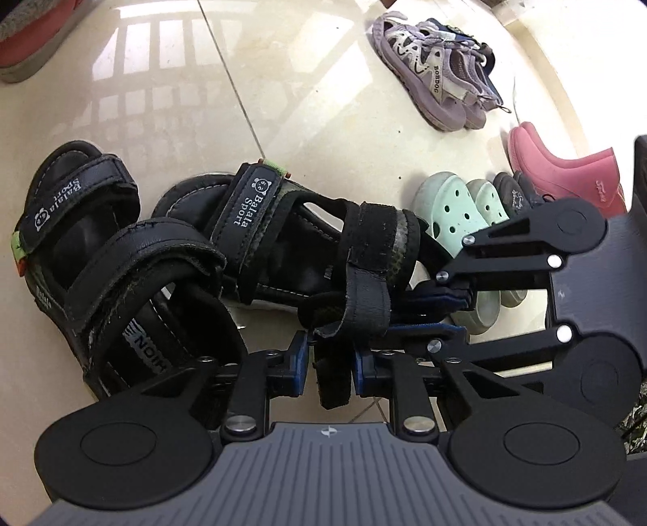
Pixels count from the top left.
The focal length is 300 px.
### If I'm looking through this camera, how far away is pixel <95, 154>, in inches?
Approximately 5.3 inches

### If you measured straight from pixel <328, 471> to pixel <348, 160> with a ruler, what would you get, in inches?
Approximately 9.9 inches

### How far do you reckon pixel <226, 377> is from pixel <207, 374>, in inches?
Approximately 0.3 inches

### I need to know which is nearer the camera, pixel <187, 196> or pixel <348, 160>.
Pixel <187, 196>

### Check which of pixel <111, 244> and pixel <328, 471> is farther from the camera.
Pixel <111, 244>

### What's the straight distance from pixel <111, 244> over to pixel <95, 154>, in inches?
Approximately 3.7 inches

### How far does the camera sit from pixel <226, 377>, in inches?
Approximately 3.4 inches

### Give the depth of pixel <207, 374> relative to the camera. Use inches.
Approximately 3.3 inches

